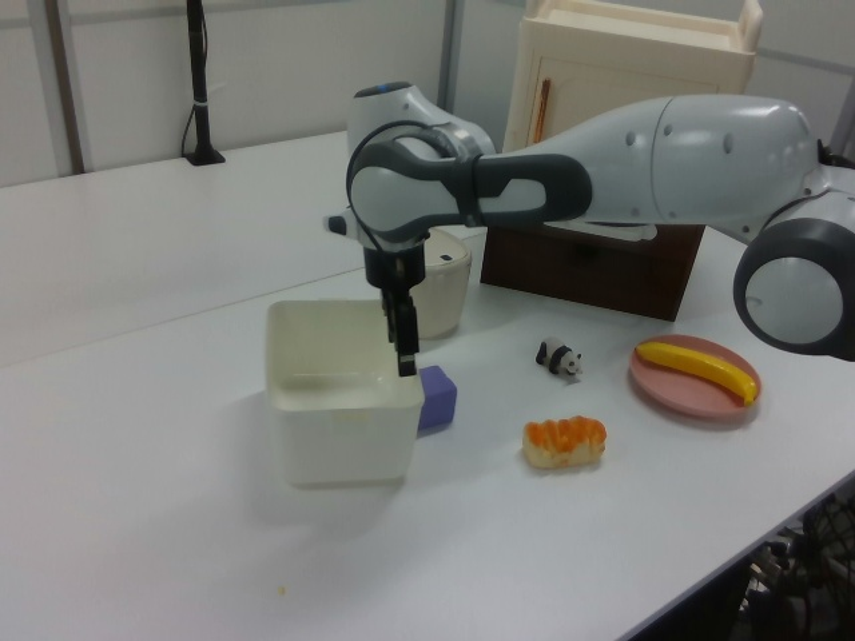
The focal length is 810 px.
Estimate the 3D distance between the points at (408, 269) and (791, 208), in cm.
44.7
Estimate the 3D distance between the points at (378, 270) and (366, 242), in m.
0.038
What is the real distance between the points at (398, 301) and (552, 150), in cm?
33.4
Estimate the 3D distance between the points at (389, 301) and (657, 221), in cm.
39.2
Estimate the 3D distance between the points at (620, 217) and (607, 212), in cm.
1.3
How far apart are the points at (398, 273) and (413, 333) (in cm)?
7.3
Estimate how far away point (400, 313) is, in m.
0.954
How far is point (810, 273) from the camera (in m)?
0.576
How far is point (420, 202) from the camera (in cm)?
77.0
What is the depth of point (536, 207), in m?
0.716
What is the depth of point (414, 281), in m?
0.976
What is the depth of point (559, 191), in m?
0.699
